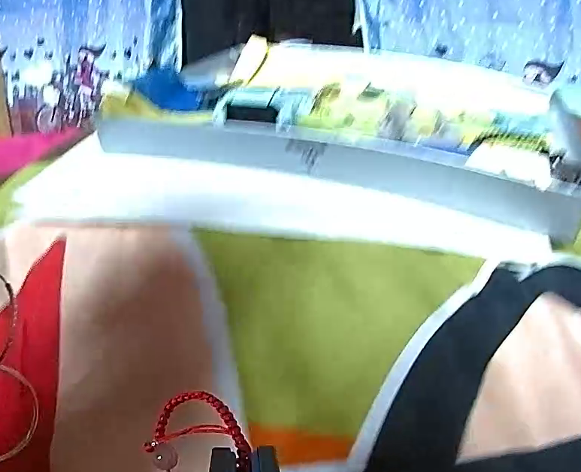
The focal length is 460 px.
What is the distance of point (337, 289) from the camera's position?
0.23 metres

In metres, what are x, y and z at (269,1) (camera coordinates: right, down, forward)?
(-0.032, -0.537, 0.949)

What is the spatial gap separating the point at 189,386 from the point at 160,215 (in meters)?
0.11

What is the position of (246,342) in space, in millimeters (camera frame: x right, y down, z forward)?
(-22, 52, 221)

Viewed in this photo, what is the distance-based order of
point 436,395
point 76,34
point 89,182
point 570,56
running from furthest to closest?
point 76,34 → point 570,56 → point 89,182 → point 436,395

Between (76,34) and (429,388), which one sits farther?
(76,34)

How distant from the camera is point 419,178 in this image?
0.25m

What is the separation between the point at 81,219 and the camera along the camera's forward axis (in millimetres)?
292

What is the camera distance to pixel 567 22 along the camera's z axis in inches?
27.74

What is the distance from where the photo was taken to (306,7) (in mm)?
973

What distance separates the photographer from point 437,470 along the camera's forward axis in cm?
16.9

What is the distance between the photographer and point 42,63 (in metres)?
1.13

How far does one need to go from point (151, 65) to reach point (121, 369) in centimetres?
95.7

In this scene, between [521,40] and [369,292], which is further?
[521,40]

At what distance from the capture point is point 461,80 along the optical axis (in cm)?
43.2

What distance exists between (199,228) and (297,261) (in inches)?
2.50

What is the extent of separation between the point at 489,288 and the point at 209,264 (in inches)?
5.87

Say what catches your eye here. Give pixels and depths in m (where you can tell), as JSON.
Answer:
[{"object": "red cord bracelet", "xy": [204, 411]}, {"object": "shallow white compartment box", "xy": [361, 167], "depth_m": 0.267}]
